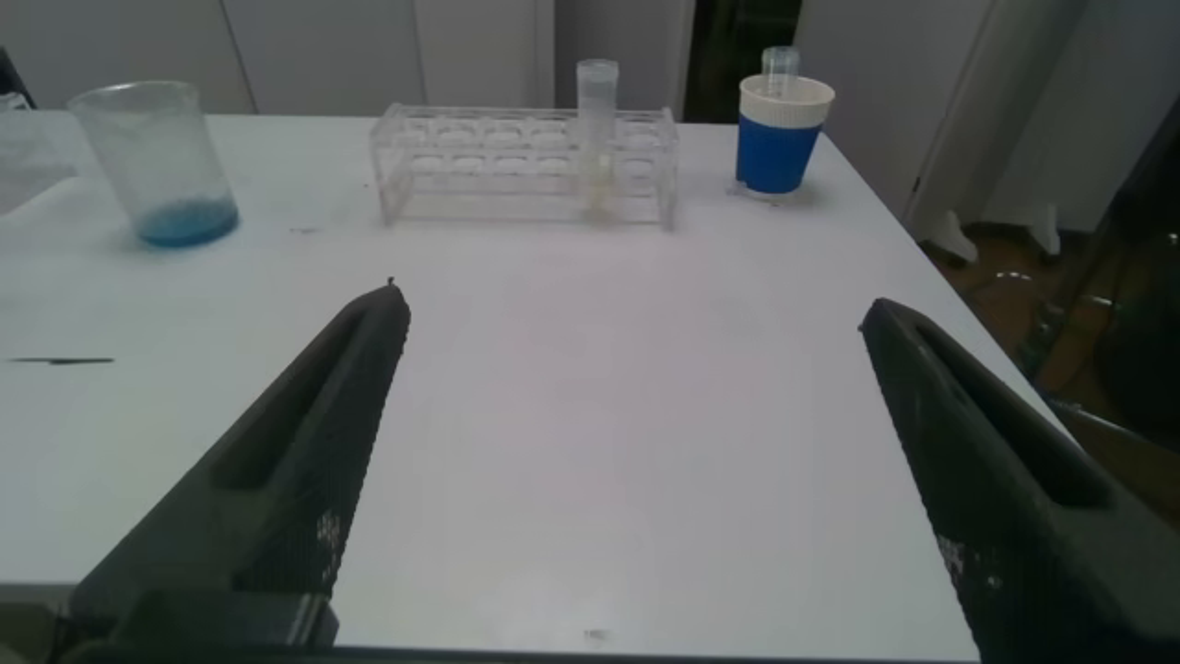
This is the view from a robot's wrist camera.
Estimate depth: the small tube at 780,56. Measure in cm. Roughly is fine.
around 52 centimeters

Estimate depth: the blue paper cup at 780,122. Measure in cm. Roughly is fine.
around 49 centimeters

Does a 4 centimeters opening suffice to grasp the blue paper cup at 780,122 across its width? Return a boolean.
false

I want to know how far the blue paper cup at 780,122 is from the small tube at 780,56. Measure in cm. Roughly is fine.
around 7 centimeters

